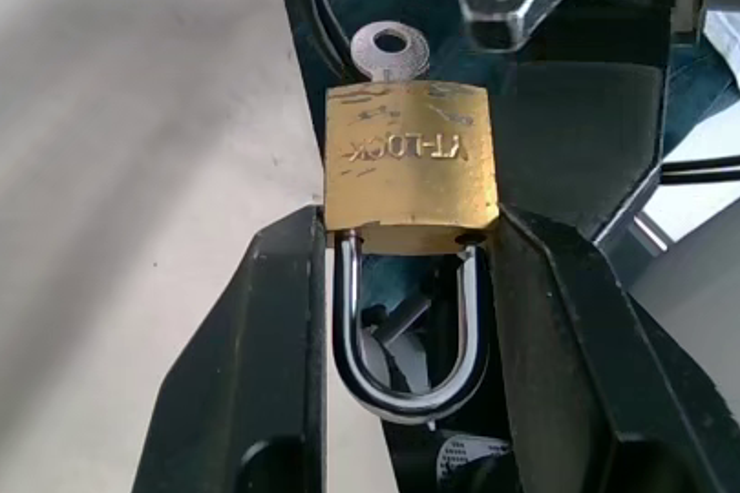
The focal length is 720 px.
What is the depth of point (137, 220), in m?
0.230
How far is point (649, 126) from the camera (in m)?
0.127
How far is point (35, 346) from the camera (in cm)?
18.3
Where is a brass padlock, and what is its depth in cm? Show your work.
Position in the image: (408, 145)
Endpoints: (412, 81), (412, 254)
Size in the image = 254 - 81 = 173 px
True size ≈ 2.4 cm
Depth = focal length × true size / size in the image = 720 × 2.4 / 173 = 10.0 cm
